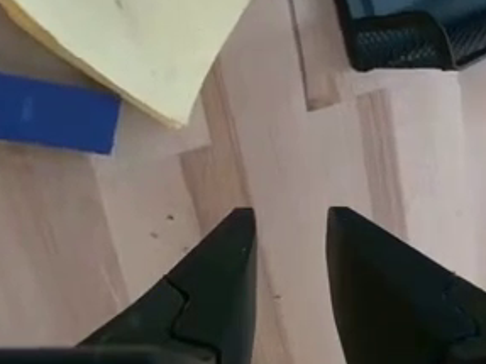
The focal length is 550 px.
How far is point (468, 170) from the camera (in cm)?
27.3
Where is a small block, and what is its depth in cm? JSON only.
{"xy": [29, 110], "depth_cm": 16.5}
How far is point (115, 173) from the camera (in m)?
0.188
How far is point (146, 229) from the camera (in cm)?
19.6
